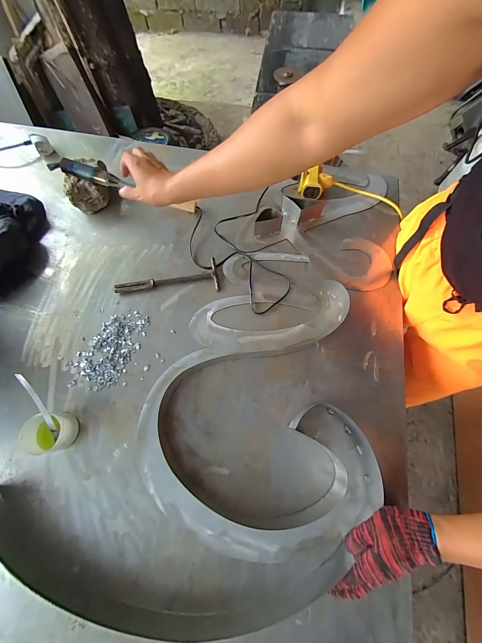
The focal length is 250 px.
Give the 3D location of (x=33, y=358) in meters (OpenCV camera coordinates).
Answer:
(-0.422, 0.075, 0.514)

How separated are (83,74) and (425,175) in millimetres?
1992

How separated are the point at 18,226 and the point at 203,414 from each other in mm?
583

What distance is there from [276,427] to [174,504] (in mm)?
212

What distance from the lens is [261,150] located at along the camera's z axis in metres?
0.35

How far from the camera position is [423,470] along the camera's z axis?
3.509 ft

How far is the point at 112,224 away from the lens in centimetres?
62.8

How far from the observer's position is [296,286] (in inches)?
22.15

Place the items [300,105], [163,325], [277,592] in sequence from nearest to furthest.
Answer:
[300,105], [277,592], [163,325]

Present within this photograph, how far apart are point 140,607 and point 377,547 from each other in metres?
0.35

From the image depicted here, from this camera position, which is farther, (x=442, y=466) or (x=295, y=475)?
(x=442, y=466)

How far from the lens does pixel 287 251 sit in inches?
23.46

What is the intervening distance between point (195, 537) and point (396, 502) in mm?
328

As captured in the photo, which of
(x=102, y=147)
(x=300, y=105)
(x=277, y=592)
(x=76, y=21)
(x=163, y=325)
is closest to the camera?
(x=300, y=105)

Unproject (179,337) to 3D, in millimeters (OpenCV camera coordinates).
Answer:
(-127, 34, 525)

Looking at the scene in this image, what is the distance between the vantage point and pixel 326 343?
0.51m

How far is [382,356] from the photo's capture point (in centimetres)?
51.0

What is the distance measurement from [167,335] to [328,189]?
541mm

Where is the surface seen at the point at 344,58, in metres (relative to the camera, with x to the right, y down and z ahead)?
(0.096, -0.244, 0.235)

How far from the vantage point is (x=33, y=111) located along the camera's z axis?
1215 millimetres

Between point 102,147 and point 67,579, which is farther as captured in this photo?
point 102,147

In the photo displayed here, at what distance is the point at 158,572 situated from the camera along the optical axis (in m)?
0.39
